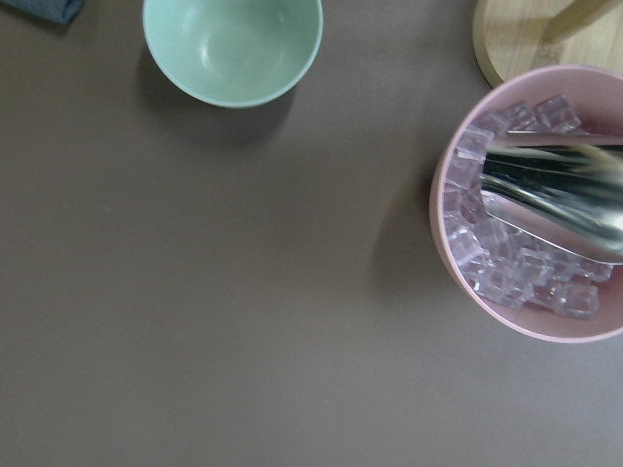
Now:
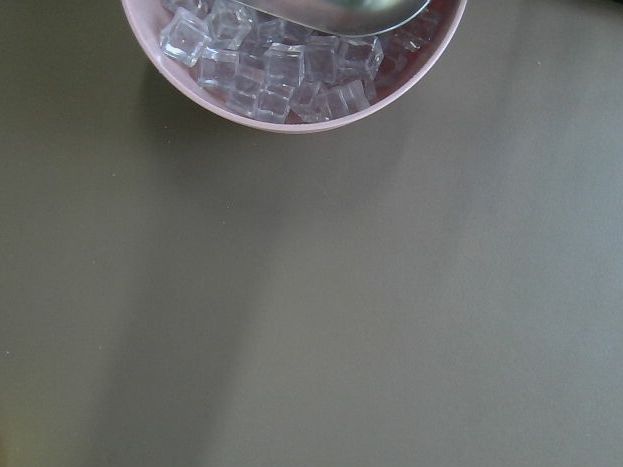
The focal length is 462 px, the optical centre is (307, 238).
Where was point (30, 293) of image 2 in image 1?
[303, 449]
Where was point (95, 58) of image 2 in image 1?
[359, 245]
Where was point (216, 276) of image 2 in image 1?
[460, 430]
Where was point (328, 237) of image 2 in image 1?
[549, 396]
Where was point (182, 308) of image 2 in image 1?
[432, 458]
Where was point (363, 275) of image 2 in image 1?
[575, 426]
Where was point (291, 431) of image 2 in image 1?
out of view
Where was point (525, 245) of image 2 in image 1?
out of view
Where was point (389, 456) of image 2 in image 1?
out of view
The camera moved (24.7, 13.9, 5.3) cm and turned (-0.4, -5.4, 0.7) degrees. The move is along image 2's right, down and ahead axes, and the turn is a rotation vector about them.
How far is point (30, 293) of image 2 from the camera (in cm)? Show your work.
Match in image 1: (303, 449)
Lens distortion: small
Without the rotation = (303, 449) rotated by (0.4, 5.4, -0.7) degrees = (349, 446)
Parallax in x = 349 − 30 = 319 px
Pixels from centre = 349 − 307 = 42 px
Depth = (focal length × move right − pixels from centre × move ahead) ÷ parallax = (462 × 24.7 − 42 × 5.3) ÷ 319 = (11411.4 − 222.6) ÷ 319 = 11188.8 ÷ 319 = 35.1 cm
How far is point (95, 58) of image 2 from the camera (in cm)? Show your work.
Match in image 1: (359, 245)
Lens distortion: small
Without the rotation = (359, 245) rotated by (0.4, 5.4, -0.7) degrees = (404, 241)
Parallax in x = 404 − 95 = 309 px
Pixels from centre = 404 − 307 = 97 px
Depth = (focal length × move right − pixels from centre × move ahead) ÷ parallax = (462 × 24.7 − 97 × 5.3) ÷ 309 = (11411.4 − 514.1) ÷ 309 = 10897.3 ÷ 309 = 35.3 cm
